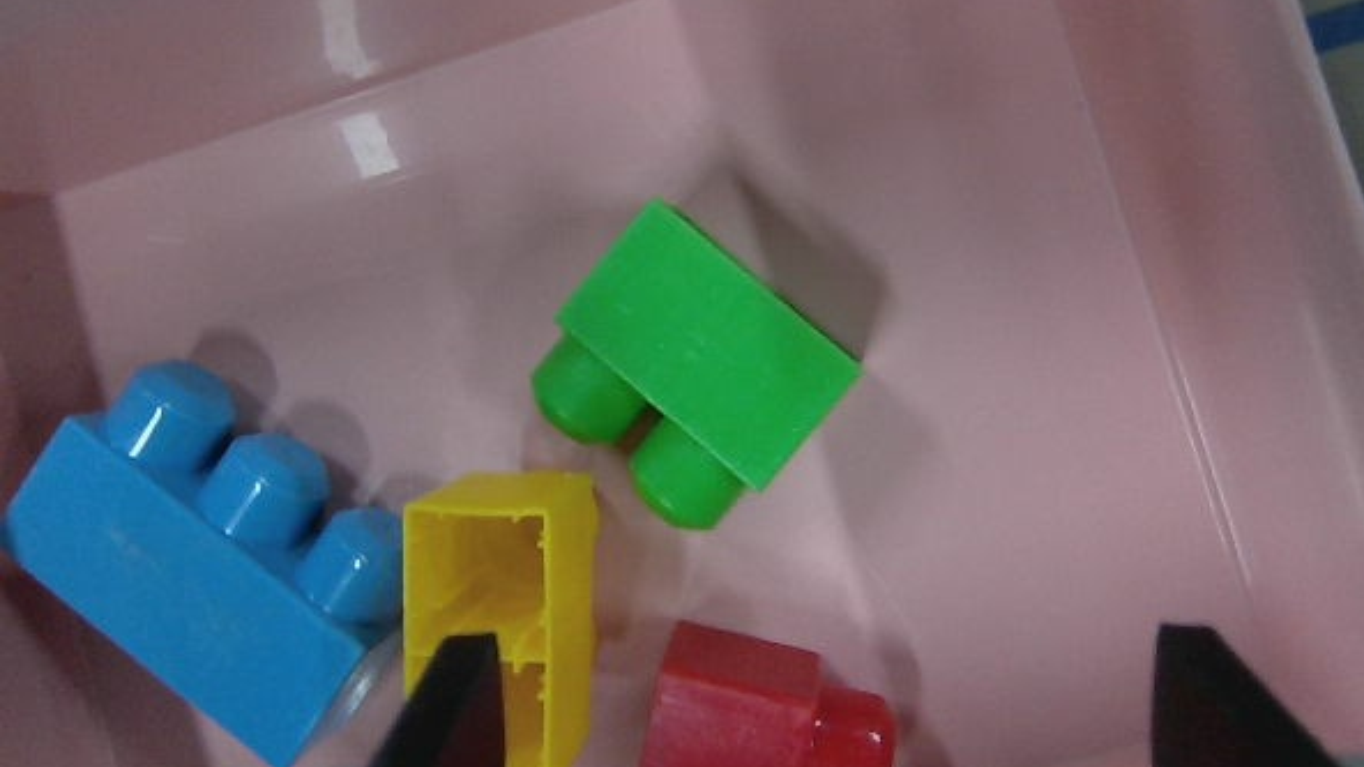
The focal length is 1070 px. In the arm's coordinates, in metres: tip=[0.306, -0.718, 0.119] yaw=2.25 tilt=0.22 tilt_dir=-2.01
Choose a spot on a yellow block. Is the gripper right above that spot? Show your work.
Yellow block: pixel (498, 544)
Spot straight below the gripper: (835, 528)
Error right in the image ~ -0.076 m
Error up in the image ~ 0.003 m
Image right, in the arm's axes = (cos(yaw), sin(yaw)) = (cos(2.25), sin(2.25)) = (-0.628, 0.778)
Image up, in the arm's axes = (-sin(yaw), cos(yaw)) = (-0.778, -0.628)
Move = error right * image right + error up * image up = -0.076 * (-0.628, 0.778) + 0.003 * (-0.778, -0.628) = (0.045, -0.061) m
New position = tip + move = (0.306, -0.718) + (0.045, -0.061) = (0.351, -0.779) m
Distance to move = sqrt(0.045**2 + (-0.061)**2) = 0.076 m
Lined up (within 0.02 m)? 0.076 >= 0.02, so no
